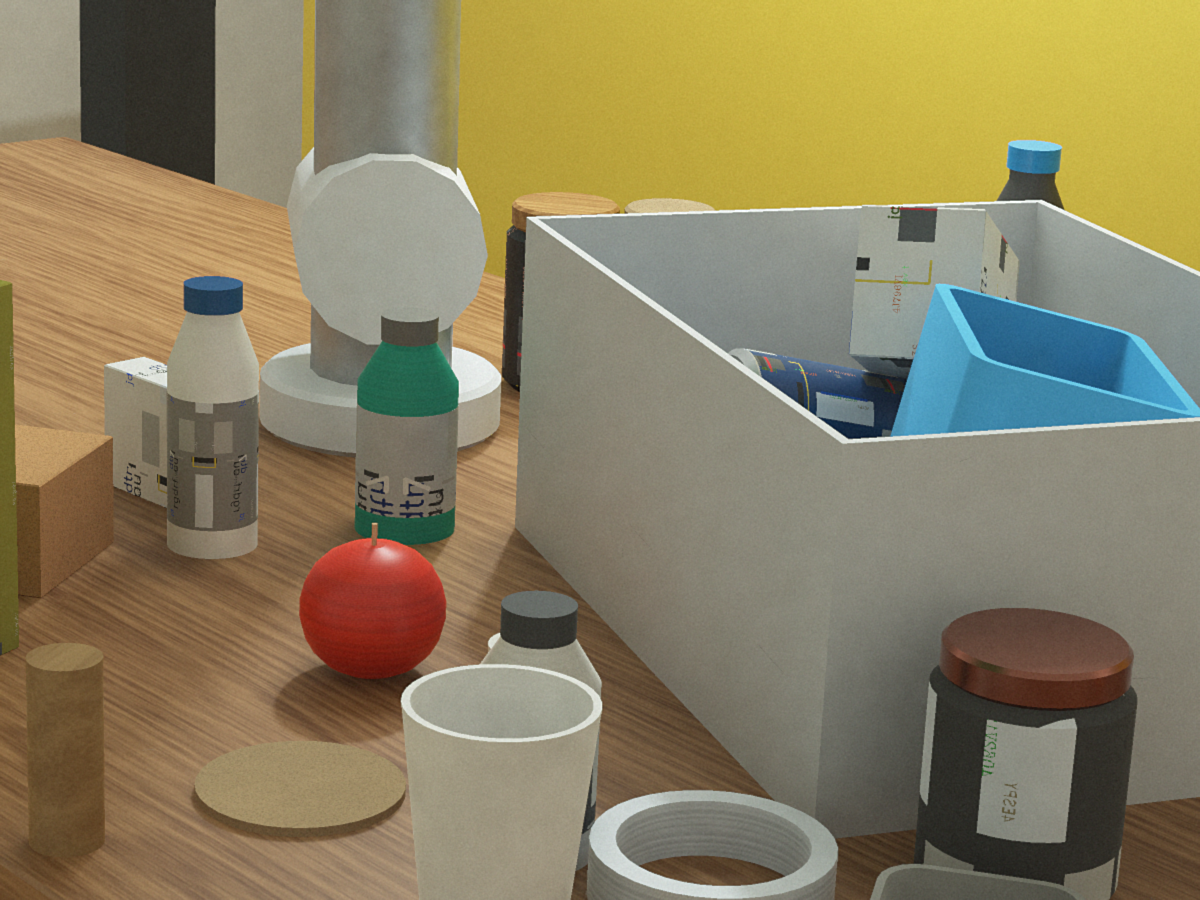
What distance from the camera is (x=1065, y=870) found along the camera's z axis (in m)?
1.061

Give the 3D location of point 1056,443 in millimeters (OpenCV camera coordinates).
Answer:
(183, -3, 1117)

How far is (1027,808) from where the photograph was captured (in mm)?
1052

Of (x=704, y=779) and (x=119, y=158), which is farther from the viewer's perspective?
(x=119, y=158)

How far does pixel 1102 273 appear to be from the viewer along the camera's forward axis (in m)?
1.474

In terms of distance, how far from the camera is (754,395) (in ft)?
3.826

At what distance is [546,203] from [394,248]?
17.5 cm

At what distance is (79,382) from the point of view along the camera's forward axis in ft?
5.634

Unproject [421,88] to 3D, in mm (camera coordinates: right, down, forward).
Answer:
(-100, -203, 1565)

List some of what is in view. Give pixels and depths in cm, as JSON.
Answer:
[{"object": "jar", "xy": [1028, 749], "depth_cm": 104.5}, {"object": "bottle", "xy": [407, 433], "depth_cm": 144.0}]

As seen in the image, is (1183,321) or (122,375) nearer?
(1183,321)

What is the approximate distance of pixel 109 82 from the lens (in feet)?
12.927

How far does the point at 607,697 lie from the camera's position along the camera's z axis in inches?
50.05

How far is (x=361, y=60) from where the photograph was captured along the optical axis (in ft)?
5.104

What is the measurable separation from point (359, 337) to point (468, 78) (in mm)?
888

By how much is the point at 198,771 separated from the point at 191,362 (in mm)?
289

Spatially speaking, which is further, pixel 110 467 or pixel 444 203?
pixel 444 203

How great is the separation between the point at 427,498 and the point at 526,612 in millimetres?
386
